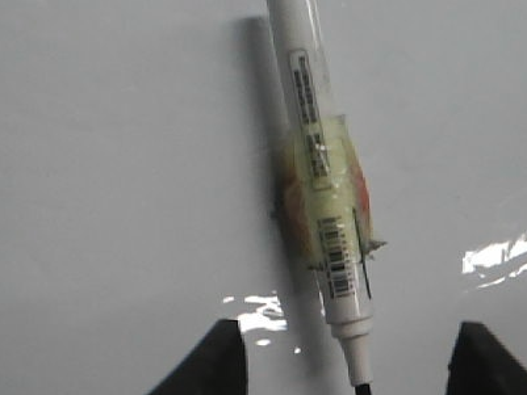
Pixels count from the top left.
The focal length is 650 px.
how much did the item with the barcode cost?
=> I can't tell its price from the photo.
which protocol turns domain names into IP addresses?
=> DNS
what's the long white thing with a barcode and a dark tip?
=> It looks like a marker or pen with its cap off.
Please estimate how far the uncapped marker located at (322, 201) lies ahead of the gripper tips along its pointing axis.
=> 80 millimeters
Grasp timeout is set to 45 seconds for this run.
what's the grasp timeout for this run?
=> 45 seconds
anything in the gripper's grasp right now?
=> No, nothing held
